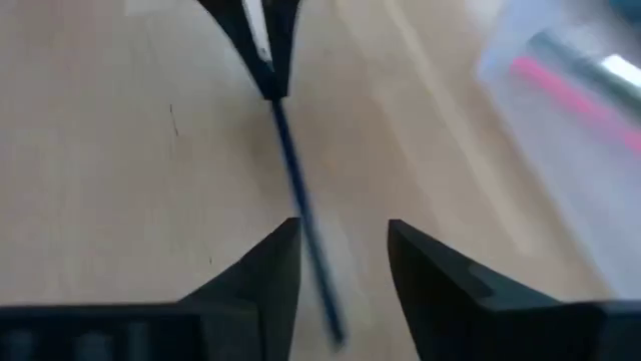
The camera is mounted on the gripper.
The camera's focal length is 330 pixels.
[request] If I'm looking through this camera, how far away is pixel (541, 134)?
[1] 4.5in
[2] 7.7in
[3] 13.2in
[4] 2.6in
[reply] 2
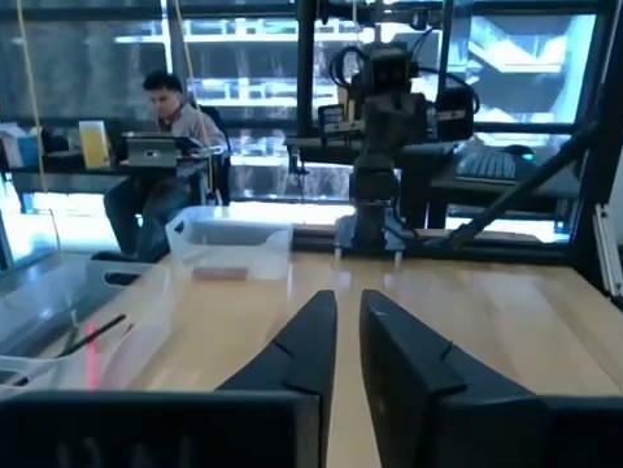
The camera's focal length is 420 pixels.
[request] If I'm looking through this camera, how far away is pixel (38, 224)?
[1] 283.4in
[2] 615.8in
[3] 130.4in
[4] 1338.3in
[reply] 3
